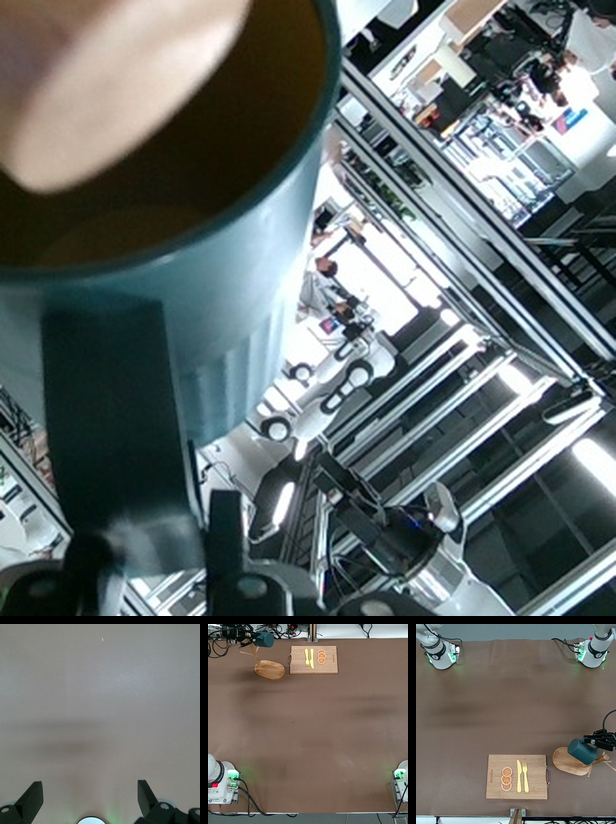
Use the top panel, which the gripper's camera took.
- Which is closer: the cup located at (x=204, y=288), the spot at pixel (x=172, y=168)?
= cup located at (x=204, y=288)
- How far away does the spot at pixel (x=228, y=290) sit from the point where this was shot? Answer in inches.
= 4.1
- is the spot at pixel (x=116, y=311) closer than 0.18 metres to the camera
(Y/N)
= Y
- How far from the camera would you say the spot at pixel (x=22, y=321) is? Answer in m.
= 0.095
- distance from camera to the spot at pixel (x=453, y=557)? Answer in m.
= 0.975
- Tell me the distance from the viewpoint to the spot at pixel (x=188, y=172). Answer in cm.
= 16.2
